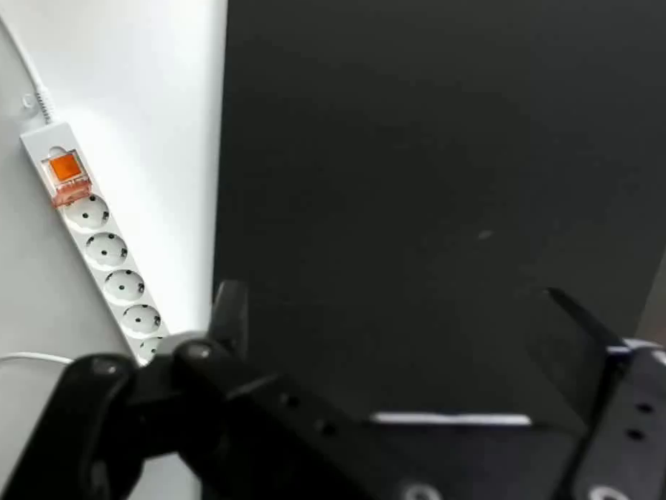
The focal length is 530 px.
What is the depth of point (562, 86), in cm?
58.7
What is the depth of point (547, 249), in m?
0.666
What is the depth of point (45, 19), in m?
0.463
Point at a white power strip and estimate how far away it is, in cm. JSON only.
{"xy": [51, 145], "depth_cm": 46.8}
